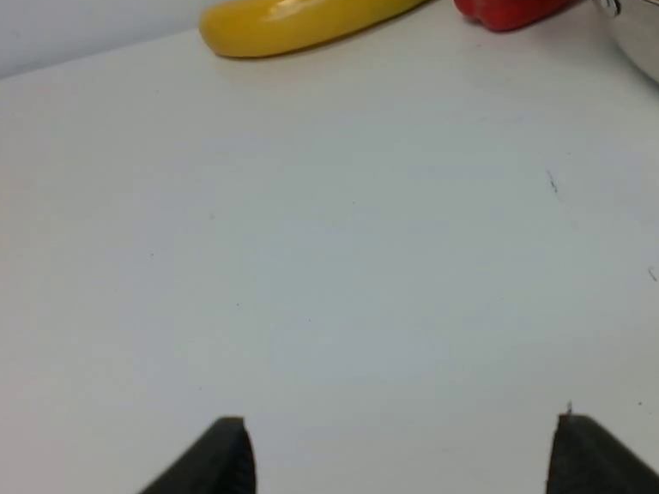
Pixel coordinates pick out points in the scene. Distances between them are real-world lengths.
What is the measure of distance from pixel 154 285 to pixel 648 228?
22.2cm

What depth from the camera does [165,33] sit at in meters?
0.56

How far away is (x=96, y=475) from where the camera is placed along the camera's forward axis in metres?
0.29

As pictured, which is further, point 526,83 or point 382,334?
point 526,83

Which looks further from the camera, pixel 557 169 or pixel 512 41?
pixel 512 41

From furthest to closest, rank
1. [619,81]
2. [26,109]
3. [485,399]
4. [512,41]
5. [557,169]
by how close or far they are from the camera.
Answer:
1. [26,109]
2. [512,41]
3. [619,81]
4. [557,169]
5. [485,399]

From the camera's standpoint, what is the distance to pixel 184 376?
12.63 inches

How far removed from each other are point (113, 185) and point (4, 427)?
156mm

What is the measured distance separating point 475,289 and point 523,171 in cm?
7.9

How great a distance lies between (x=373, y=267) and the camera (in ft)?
1.12

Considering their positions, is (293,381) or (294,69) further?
(294,69)

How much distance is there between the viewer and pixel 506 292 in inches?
12.34

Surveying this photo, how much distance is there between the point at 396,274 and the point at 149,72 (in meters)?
0.27

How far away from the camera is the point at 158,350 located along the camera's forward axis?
13.19 inches

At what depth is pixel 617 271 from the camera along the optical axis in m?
0.31

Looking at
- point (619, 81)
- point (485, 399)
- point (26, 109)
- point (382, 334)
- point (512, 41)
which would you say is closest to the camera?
point (485, 399)

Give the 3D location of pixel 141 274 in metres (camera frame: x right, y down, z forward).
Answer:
(-0.089, 0.013, 0.375)

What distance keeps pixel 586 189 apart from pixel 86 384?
0.23 metres

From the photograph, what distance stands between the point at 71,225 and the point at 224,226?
0.09 m

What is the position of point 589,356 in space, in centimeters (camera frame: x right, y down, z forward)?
(9.7, 4.1, 28.1)

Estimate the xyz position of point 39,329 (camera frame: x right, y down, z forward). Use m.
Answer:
(-0.131, 0.038, 0.362)

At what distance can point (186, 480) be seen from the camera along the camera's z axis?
0.09 meters

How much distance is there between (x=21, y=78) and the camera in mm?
562
